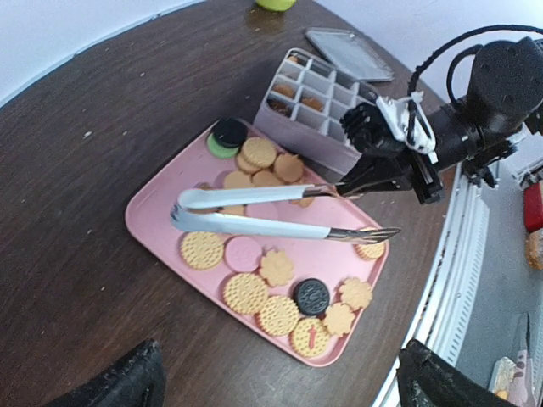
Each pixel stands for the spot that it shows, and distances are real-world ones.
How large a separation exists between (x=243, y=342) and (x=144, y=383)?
0.232 metres

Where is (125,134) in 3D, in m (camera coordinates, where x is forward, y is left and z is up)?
(0.341, 0.209, 0.106)

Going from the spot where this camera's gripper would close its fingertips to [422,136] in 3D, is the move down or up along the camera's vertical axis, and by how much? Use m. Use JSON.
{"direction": "up", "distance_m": 0.117}

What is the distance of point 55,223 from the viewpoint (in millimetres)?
268

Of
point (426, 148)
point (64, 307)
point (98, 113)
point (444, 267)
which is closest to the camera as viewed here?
point (426, 148)

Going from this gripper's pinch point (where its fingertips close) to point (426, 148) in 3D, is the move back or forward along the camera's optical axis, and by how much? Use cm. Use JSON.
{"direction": "forward", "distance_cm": 12.4}

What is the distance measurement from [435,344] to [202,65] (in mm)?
595

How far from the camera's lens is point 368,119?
0.621 feet

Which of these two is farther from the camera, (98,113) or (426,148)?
(98,113)

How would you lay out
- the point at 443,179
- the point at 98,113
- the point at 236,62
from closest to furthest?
the point at 98,113 < the point at 236,62 < the point at 443,179

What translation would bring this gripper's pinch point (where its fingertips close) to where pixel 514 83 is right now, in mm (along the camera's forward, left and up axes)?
(41, -158, 140)

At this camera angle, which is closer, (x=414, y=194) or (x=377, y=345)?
(x=377, y=345)

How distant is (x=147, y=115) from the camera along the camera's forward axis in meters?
0.363

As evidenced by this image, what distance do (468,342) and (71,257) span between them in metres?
0.609

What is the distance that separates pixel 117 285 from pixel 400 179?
1.014 feet

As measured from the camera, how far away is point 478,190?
0.567m

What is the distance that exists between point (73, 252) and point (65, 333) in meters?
0.092

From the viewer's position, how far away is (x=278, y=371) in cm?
29.1

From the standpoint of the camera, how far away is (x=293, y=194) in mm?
284

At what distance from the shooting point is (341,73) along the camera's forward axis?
1.525 feet

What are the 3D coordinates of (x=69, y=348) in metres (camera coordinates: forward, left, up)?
(0.224, 0.224, -0.145)

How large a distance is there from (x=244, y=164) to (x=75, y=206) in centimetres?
22.3

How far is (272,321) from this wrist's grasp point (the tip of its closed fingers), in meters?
0.218

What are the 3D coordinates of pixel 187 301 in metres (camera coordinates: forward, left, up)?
(0.291, 0.100, -0.097)

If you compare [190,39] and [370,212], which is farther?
[190,39]

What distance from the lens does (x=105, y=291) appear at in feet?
0.866

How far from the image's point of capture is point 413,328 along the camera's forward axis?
1.212 feet
